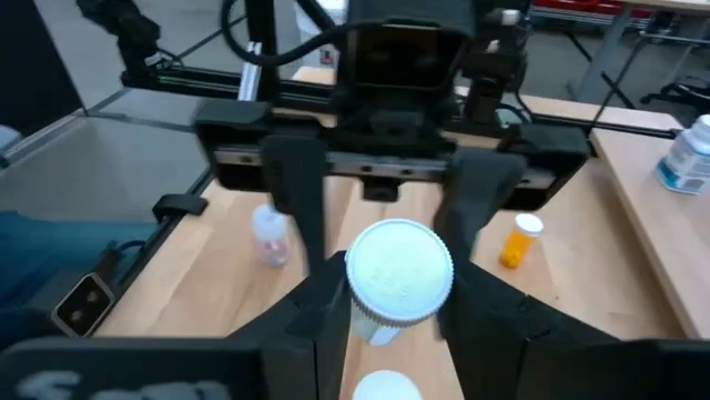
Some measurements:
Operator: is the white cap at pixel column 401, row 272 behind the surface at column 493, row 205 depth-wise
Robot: No.
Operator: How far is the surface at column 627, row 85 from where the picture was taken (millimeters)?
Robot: Its depth is about 2784 millimeters.
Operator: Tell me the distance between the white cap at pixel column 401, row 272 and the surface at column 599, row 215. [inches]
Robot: 18.8 inches or so.
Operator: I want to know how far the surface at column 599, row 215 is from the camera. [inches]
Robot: 18.1 inches or so.
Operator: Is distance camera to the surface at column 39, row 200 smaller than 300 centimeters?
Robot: Yes.
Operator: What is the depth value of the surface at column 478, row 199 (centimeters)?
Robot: It's 15.8 centimeters away.
